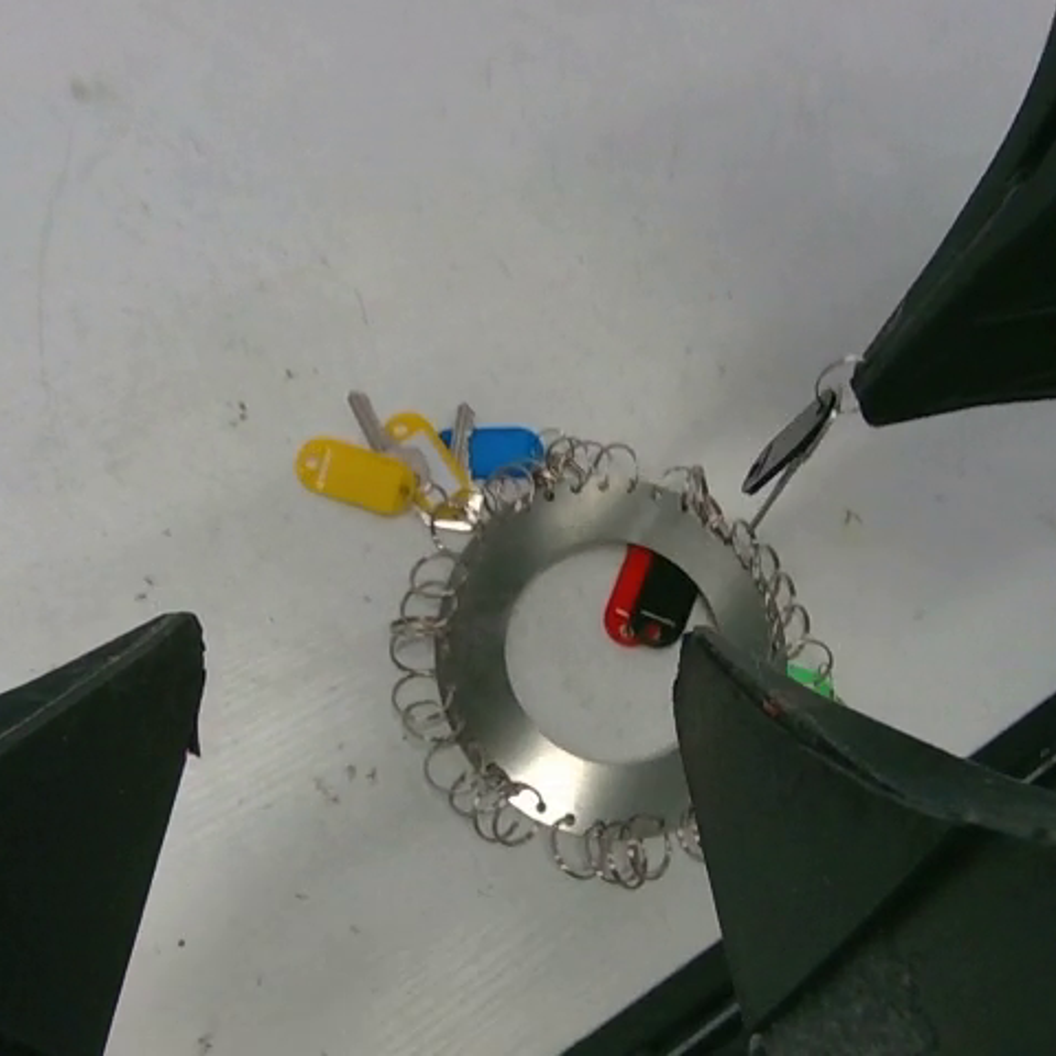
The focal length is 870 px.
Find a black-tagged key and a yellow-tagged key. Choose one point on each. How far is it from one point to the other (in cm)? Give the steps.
Black-tagged key: at (667, 595), depth ≈ 34.5 cm
Yellow-tagged key: at (353, 474), depth ≈ 34.2 cm
Difference in the image plane ≈ 13.4 cm
Depth difference = 34.5 - 34.2 = 0.3 cm
Straight-line distance = √(difference in the image plane² + depth difference²) = √(13.4² + 0.3²) = 13.4 cm
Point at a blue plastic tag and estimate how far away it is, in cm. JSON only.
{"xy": [496, 445], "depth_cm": 35.7}
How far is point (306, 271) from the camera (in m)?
0.375
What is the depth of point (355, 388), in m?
0.361
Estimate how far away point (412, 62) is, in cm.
41.9
